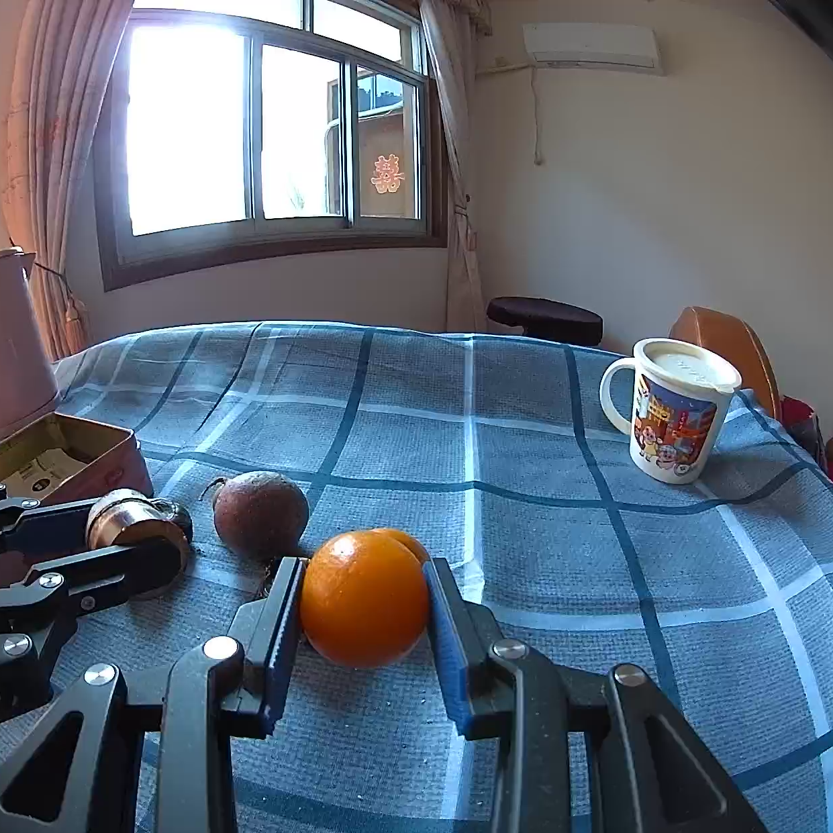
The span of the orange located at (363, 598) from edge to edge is 3.3 cm.
